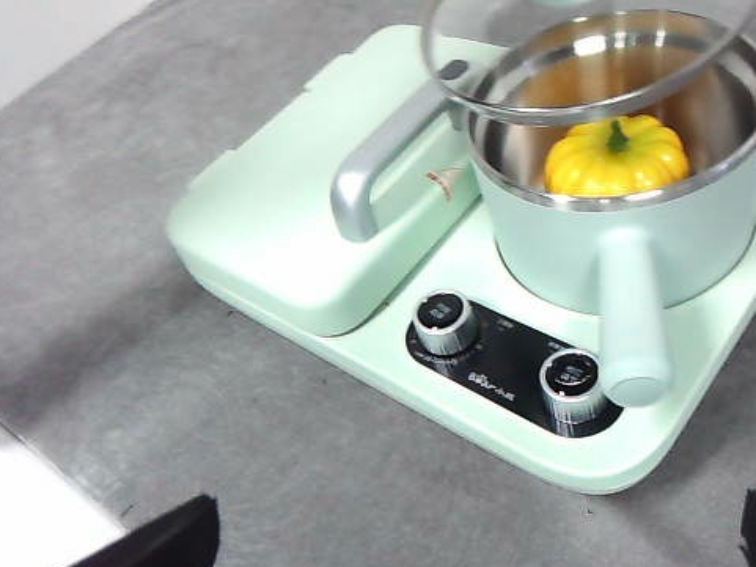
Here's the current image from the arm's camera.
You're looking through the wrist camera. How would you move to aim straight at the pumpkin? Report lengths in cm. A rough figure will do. Just 8 centimetres right and 3 centimetres up.
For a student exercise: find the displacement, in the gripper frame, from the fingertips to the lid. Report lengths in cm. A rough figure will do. 4 centimetres right, 8 centimetres up and 32 centimetres forward, relative to the hand.
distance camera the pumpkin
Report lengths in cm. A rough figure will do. Roughly 39 centimetres from the viewpoint.
